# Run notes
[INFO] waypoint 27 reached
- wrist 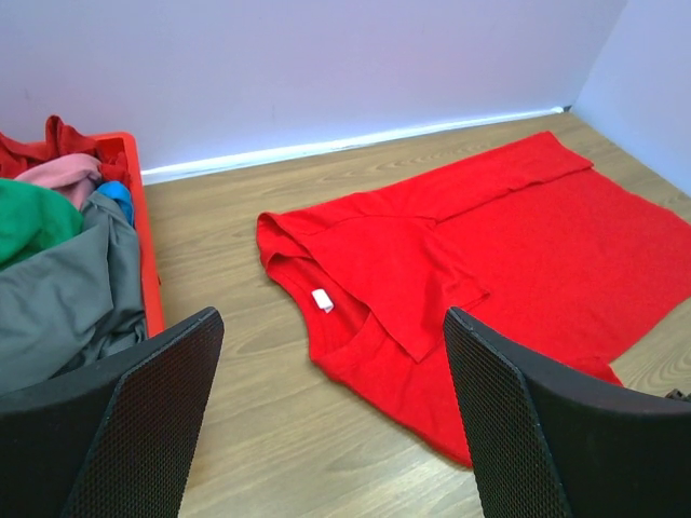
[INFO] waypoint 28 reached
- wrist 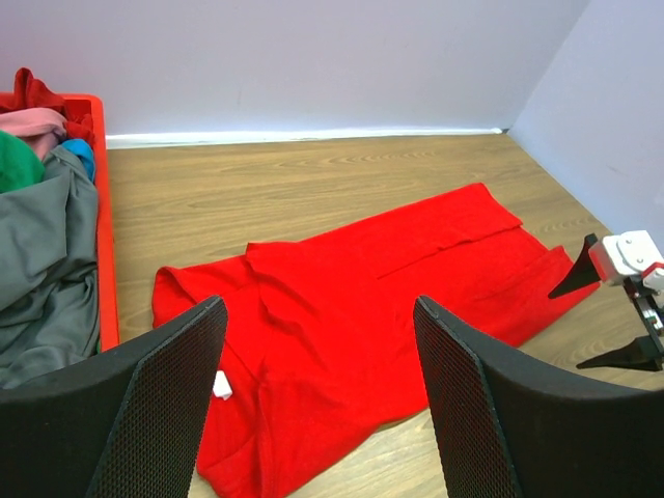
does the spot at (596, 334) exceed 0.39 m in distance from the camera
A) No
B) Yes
B
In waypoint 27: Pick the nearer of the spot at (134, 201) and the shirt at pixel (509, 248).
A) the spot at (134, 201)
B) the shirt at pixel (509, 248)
A
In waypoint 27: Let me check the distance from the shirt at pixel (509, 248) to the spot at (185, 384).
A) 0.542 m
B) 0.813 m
A
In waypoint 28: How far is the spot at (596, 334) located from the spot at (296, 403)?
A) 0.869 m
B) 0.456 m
B
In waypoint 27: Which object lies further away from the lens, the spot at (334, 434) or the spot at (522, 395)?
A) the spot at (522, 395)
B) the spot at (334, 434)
B
